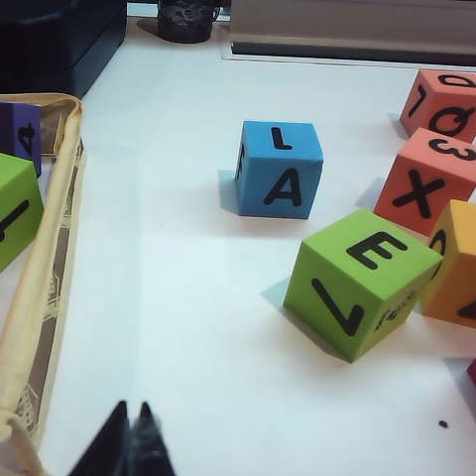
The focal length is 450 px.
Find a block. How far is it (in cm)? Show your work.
Position in the image: (279, 172)
Edges: (276, 217), (281, 122)
Apparent size = √((281 − 276)² + (217 − 122)²) = 95 px
Physical size ≈ 6.9 cm
Depth = focal length × physical size / apparent size = 450 × 6.9 / 95 = 32.7 cm
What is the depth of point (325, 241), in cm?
23.1
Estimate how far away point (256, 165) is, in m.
0.30
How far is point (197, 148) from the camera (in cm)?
39.7
